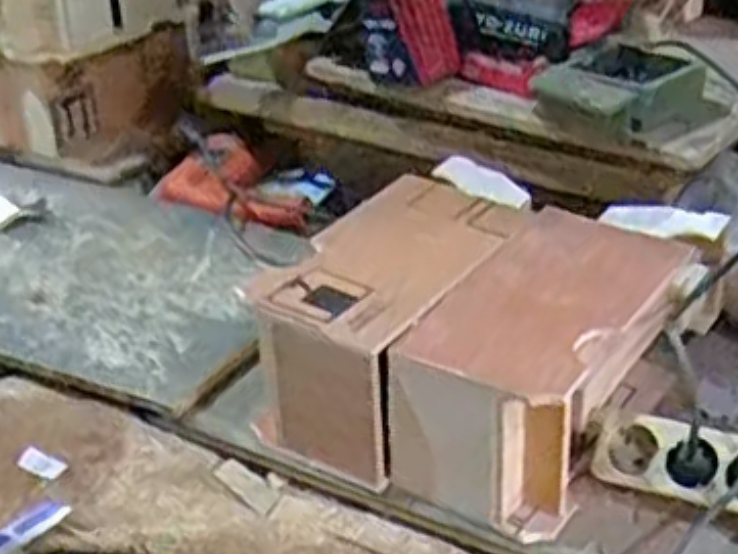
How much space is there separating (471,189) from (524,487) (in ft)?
1.051

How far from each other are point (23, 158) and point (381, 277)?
2.156 feet

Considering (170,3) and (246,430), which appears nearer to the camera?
(246,430)

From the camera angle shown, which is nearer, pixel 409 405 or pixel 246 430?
pixel 409 405

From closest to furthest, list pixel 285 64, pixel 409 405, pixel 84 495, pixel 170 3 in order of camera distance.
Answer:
pixel 409 405, pixel 84 495, pixel 285 64, pixel 170 3

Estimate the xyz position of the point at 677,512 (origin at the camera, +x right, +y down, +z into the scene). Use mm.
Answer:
(225, 171, 829)

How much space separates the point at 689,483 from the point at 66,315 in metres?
0.580

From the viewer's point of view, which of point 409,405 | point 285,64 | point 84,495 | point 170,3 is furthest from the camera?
point 170,3

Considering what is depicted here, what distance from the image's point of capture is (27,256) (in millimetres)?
1193

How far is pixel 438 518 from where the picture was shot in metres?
0.862

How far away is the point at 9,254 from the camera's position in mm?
1202

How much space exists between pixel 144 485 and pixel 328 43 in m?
0.501

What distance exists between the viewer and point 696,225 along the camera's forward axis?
97.6 centimetres

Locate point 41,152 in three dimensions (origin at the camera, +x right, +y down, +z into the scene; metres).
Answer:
(-0.380, -0.144, 1.405)

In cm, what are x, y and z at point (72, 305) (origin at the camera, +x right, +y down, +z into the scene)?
(-27.3, 2.8, 110.2)

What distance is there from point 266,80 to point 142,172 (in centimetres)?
24.9

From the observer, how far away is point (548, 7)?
1076 mm

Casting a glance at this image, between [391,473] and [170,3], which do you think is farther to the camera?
[170,3]

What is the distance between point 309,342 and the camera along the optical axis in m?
0.837

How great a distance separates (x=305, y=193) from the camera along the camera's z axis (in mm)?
1268

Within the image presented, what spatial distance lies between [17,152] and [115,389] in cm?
52.6

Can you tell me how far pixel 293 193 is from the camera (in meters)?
1.269

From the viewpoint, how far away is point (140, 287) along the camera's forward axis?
112.8cm
